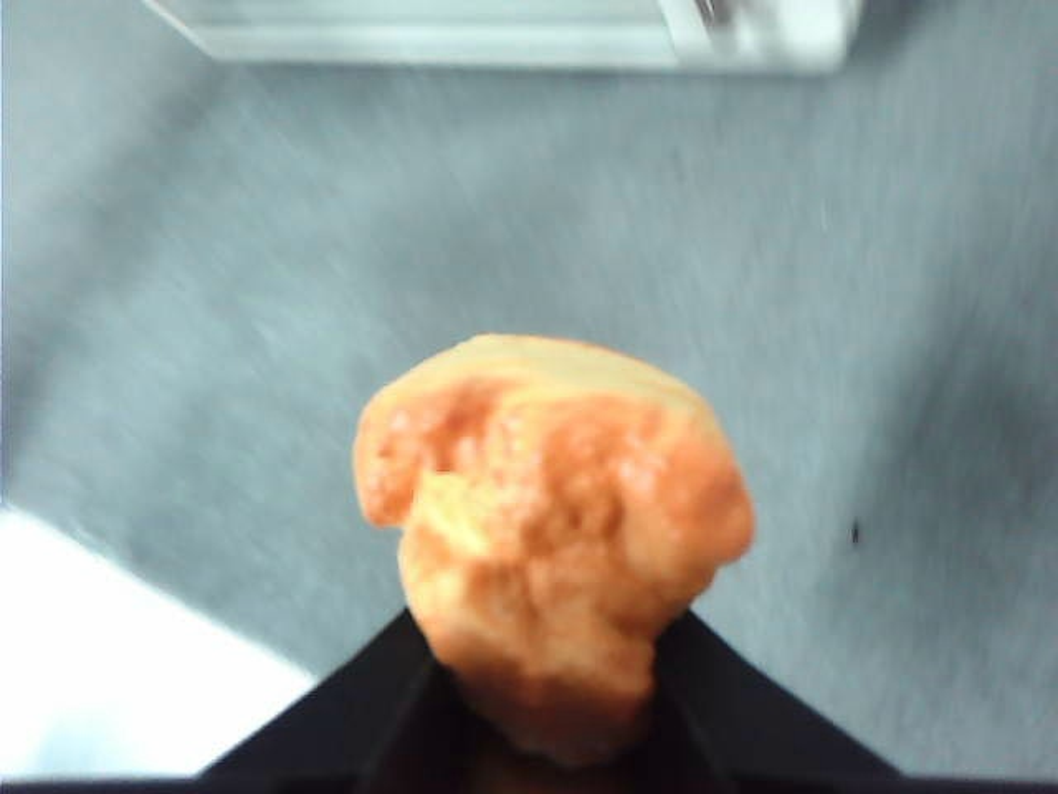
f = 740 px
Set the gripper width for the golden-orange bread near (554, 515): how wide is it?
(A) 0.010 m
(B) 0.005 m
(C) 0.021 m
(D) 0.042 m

(D) 0.042 m

